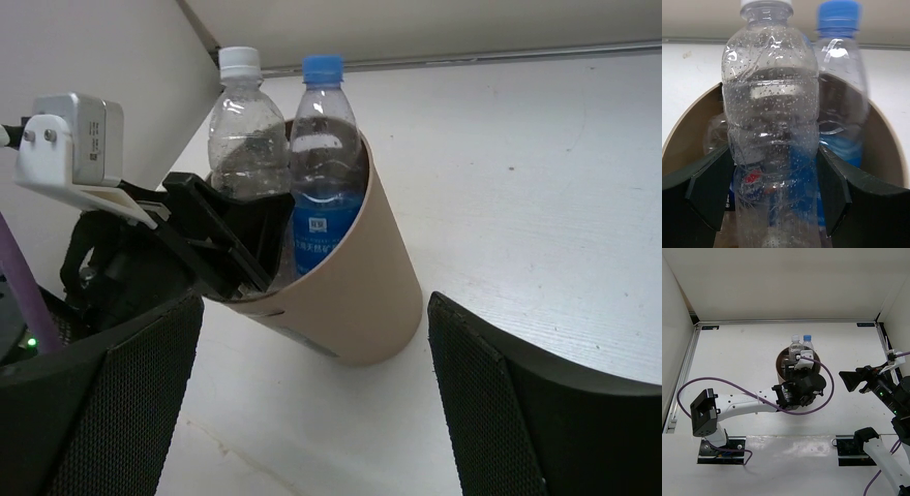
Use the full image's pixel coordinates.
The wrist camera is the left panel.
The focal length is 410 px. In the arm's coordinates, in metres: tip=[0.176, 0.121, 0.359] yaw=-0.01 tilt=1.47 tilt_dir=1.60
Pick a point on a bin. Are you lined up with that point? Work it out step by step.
Bin: pixel (361, 279)
Where the gripper would land if lowered straight down: (460, 439)
Gap right in the picture ≈ -0.036 m
Gap up in the picture ≈ 0.100 m
Picture right, in the arm's axes = (cos(yaw), sin(yaw)) = (cos(-0.01), sin(-0.01)) = (1.000, -0.010)
Picture up, in the arm's axes = (-sin(yaw), cos(yaw)) = (0.010, 1.000)
Move = gap right × picture right + gap up × picture up = -0.036 × (1.000, -0.010) + 0.100 × (0.010, 1.000) = (-0.035, 0.100) m
Goal = tip + move = (0.176, 0.121) + (-0.035, 0.100) = (0.141, 0.221) m
Distance to move = √((-0.035)² + 0.100²) = 0.106 m
Lined up (within 0.02 m)? 0.106 ≥ 0.02, so no
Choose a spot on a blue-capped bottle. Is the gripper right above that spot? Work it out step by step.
Blue-capped bottle: pixel (317, 157)
Where the gripper would land if lowered straight down: (460, 439)
Gap right in the picture ≈ -0.043 m
Gap up in the picture ≈ 0.175 m
Picture right, in the arm's axes = (cos(yaw), sin(yaw)) = (cos(-0.01), sin(-0.01)) = (1.000, -0.010)
Picture up, in the arm's axes = (-sin(yaw), cos(yaw)) = (0.010, 1.000)
Move = gap right × picture right + gap up × picture up = -0.043 × (1.000, -0.010) + 0.175 × (0.010, 1.000) = (-0.041, 0.175) m
Goal = tip + move = (0.176, 0.121) + (-0.041, 0.175) = (0.135, 0.296) m
Distance to move = √((-0.041)² + 0.175²) = 0.180 m
Lined up (within 0.02 m)? 0.180 ≥ 0.02, so no
